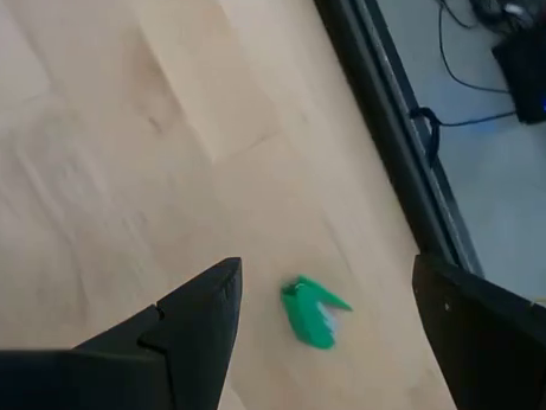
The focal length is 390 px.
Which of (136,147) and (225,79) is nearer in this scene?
(136,147)

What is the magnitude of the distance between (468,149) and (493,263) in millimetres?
528

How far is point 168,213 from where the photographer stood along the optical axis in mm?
185

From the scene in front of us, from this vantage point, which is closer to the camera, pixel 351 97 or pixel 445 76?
pixel 351 97

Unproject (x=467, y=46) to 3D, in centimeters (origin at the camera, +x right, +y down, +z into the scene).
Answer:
(91.4, -74.5, 175.6)

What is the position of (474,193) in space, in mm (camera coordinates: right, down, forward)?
(888, -50, 1649)

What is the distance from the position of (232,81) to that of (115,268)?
4.41 inches

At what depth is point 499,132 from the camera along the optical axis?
181.1 cm

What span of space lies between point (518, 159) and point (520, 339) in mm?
2203

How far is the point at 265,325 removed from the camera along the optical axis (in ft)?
0.675

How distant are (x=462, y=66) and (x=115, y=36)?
188.6 cm

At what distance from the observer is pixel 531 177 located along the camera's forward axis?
195.0 cm

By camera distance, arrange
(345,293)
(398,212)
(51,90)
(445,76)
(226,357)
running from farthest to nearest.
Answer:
1. (445,76)
2. (398,212)
3. (345,293)
4. (51,90)
5. (226,357)

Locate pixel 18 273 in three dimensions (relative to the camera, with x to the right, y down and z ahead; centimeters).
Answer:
(-10.0, 2.7, 15.4)

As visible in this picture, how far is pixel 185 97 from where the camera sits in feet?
0.637

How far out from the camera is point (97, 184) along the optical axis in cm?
17.1

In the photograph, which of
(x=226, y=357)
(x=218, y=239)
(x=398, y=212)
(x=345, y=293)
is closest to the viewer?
(x=226, y=357)

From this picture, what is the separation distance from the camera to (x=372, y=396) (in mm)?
238

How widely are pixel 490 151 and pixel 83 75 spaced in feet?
6.392

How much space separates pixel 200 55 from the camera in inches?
7.87

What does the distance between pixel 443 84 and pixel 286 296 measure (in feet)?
5.570

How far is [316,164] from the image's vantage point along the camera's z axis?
23.1cm

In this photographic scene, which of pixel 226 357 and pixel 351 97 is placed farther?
pixel 351 97
